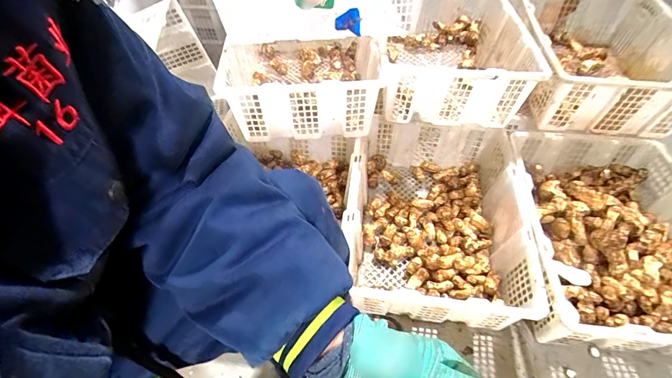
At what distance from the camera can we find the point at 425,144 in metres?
0.946

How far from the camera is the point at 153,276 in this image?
29.3 cm

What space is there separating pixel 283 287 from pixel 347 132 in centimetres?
62.0

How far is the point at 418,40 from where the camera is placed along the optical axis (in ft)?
3.469

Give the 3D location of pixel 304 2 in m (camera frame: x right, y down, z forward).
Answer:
(-0.064, -0.382, 0.717)

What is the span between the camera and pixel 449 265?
769 millimetres

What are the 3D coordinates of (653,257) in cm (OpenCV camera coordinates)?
(59.6, 12.9, 65.7)

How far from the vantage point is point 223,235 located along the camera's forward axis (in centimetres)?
26.6

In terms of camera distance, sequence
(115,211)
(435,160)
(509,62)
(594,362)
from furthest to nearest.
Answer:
(435,160) → (509,62) → (594,362) → (115,211)

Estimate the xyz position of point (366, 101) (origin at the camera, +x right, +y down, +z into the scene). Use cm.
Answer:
(6.5, -18.9, 75.3)

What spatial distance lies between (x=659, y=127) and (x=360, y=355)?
898 millimetres

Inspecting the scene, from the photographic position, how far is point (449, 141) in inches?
35.78

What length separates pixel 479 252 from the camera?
0.795 meters

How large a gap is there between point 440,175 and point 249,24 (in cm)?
59.9

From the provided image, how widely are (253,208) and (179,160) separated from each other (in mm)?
68

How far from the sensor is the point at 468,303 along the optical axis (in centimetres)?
61.2

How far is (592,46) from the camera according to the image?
0.967 metres

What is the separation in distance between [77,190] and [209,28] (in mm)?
1424

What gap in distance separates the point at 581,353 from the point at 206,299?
743 mm

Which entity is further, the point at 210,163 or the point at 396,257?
the point at 396,257

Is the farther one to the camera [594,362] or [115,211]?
[594,362]

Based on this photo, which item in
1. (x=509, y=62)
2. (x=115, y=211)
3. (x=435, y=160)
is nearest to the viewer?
(x=115, y=211)
